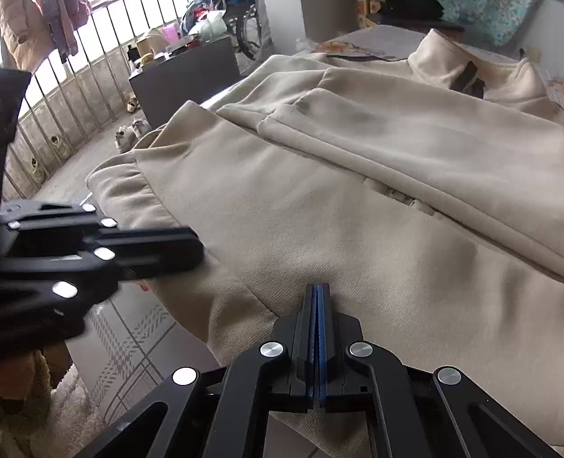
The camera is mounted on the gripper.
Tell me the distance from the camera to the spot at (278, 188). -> 163 mm
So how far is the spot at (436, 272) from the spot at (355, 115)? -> 149 mm
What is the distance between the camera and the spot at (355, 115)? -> 206 mm
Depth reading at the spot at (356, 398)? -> 62 mm
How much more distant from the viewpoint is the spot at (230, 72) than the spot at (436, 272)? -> 1153 mm
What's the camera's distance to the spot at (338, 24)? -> 1388 mm
